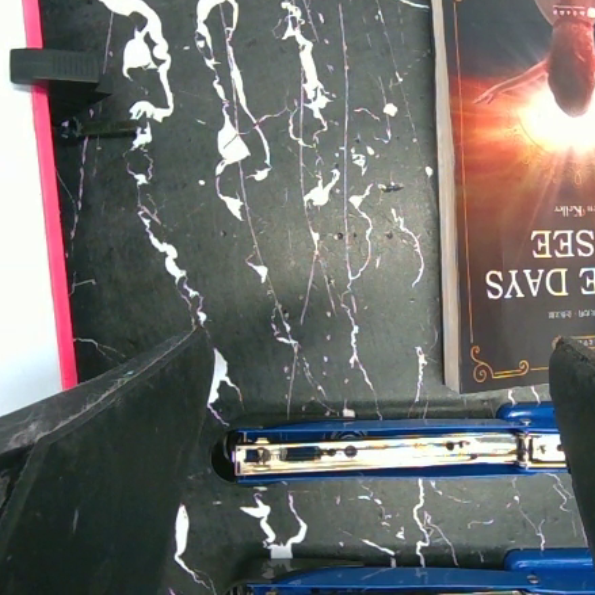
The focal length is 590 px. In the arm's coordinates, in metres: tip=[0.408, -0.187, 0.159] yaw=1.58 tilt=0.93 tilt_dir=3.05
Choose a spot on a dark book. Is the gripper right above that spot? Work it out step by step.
Dark book: pixel (569, 73)
Spot straight below the gripper: (341, 325)
Error right in the image: about 0.112 m
Error up in the image: about 0.126 m
Image right, in the arm's axes = (cos(yaw), sin(yaw)) = (cos(1.58), sin(1.58)) = (-0.009, 1.000)
Image up, in the arm's axes = (-sin(yaw), cos(yaw)) = (-1.000, -0.009)
Move = error right * image right + error up * image up = 0.112 * (-0.009, 1.000) + 0.126 * (-1.000, -0.009) = (-0.127, 0.111) m
Goal = tip + move = (0.408, -0.187) + (-0.127, 0.111) = (0.281, -0.076) m
Length of the move = sqrt((-0.127)^2 + 0.111^2) = 0.169 m
Lined up (within 0.02 m)? 0.169 >= 0.02, so no
